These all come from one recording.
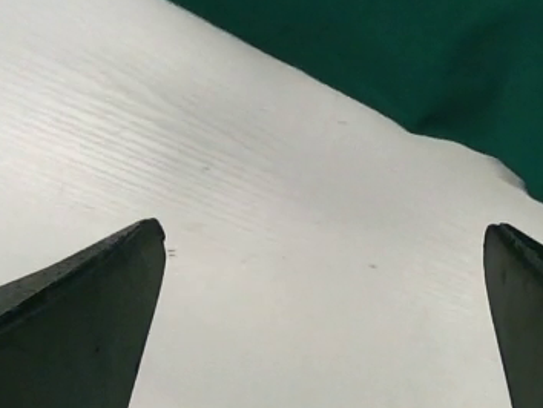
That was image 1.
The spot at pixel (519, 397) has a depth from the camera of 11.9 centimeters.
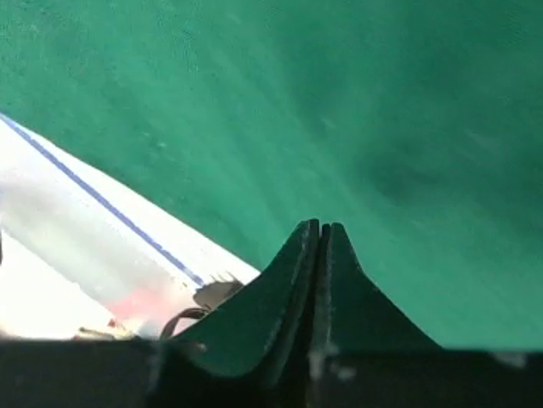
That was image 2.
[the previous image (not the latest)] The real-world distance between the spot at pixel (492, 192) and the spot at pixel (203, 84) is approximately 17.5 centimeters.
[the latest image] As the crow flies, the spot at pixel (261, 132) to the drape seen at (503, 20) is 9.0 centimeters.
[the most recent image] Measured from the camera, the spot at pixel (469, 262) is 16.1 centimeters away.
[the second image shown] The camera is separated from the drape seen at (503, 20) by 9.7 centimeters.
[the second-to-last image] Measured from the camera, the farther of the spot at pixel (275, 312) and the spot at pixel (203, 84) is the spot at pixel (275, 312).
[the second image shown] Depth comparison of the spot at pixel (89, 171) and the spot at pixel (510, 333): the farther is the spot at pixel (89, 171).
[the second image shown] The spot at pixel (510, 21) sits 9.6 centimeters from the camera.
